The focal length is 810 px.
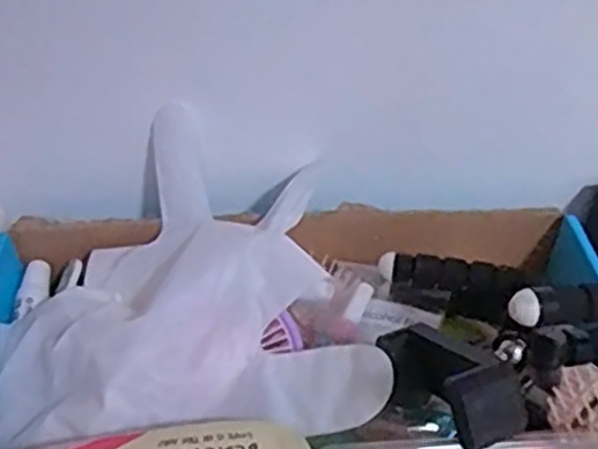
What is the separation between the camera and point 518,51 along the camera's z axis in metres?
0.444

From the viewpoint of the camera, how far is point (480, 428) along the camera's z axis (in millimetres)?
296

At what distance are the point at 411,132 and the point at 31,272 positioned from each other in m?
0.232

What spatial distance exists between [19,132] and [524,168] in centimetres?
29.8

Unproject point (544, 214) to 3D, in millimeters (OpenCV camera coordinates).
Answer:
(142, -6, 476)

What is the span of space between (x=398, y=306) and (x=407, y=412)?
0.272ft

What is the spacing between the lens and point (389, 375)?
0.348 m

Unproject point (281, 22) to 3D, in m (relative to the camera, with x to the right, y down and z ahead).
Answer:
(-0.009, -0.104, 0.415)

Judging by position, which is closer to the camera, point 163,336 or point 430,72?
point 163,336

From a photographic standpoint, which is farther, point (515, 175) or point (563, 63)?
point (515, 175)

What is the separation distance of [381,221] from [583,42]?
146 mm

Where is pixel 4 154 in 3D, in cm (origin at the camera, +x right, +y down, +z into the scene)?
(-17.0, -4.0, 46.0)

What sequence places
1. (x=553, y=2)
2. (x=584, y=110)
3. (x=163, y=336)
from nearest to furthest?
(x=163, y=336) → (x=553, y=2) → (x=584, y=110)

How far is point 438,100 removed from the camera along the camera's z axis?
464 mm

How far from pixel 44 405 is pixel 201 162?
6.00 inches

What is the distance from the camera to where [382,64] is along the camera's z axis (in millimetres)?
444

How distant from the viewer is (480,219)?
47.9cm

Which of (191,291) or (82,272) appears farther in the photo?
(82,272)

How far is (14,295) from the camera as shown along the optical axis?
0.438 meters

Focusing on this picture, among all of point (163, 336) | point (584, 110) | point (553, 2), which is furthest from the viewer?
point (584, 110)

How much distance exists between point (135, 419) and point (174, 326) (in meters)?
0.045

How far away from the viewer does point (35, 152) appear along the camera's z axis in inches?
18.11

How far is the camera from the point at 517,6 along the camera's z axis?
1.394ft
